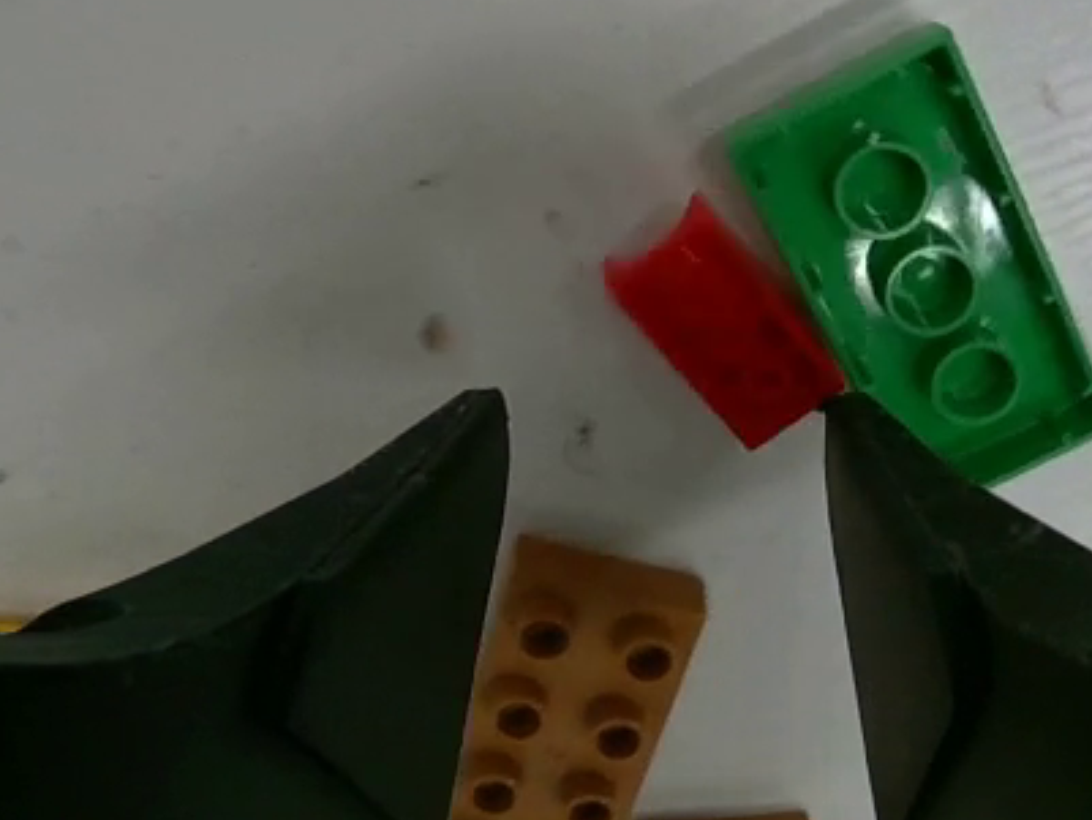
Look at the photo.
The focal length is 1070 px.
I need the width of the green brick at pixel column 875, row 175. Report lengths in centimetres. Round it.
3 centimetres
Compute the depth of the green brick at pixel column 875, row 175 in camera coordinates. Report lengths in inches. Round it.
6 inches
